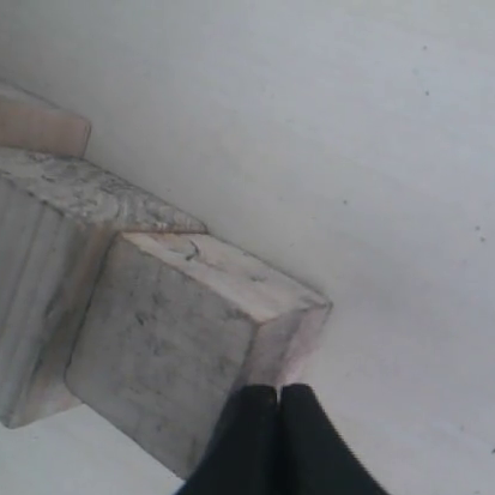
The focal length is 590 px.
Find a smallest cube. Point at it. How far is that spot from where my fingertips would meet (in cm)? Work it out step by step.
Where the fingertips would meet: at (272, 421), depth ≈ 12.0 cm
Smallest cube: at (180, 348), depth ≈ 11.9 cm
Ahead = object depth - fingertip depth = 11.9 - 12.0 = -0.1 cm
Right of the fingertips ≈ -1.9 cm
Down from the fingertips ≈ -1.5 cm
Distance = sqrt(ahead^2 + right^2 + down^2) = sqrt((-0.1)^2 + (-1.9)^2 + (-1.5)^2) = 2.4 cm
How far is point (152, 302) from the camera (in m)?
0.122
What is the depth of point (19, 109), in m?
0.151
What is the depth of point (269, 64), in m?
0.150
